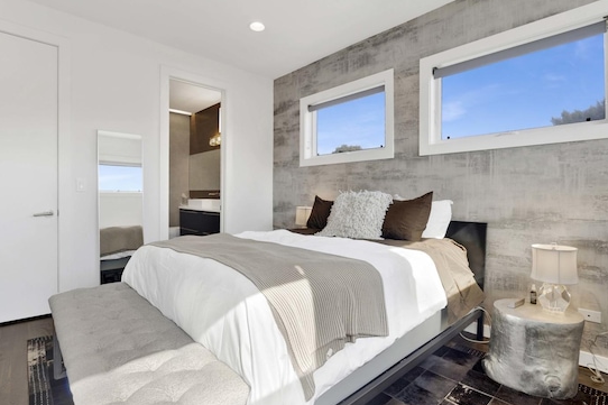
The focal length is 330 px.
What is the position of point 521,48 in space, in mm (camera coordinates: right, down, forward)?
(1682, -1194, 2542)

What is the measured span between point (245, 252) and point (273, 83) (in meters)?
3.51

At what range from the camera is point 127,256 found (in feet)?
11.3

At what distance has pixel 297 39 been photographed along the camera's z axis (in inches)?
140

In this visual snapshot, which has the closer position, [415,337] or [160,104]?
[415,337]

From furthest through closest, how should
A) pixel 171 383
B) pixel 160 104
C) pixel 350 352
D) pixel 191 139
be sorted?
pixel 191 139 > pixel 160 104 > pixel 350 352 > pixel 171 383

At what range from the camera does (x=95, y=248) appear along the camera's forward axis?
3264 mm

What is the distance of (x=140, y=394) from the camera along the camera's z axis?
1062mm

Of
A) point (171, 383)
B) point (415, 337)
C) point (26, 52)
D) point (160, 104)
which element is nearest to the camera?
point (171, 383)

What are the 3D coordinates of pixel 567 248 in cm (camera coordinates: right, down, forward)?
(157, 27, 200)

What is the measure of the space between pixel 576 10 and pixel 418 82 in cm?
117

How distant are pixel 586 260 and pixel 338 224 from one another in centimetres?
171

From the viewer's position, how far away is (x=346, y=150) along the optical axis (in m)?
3.93

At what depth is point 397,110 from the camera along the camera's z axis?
3.27 metres

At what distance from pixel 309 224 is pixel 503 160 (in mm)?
1823

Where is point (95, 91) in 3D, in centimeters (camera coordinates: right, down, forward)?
(-206, -110, 321)

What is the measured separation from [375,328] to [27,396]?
188 cm

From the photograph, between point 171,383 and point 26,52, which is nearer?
point 171,383

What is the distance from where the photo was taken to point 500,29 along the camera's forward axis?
2.58 m

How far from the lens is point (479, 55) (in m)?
2.76

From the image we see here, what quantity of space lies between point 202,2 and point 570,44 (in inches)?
114

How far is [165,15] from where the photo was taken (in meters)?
3.04

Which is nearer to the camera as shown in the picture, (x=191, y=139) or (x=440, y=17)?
(x=440, y=17)
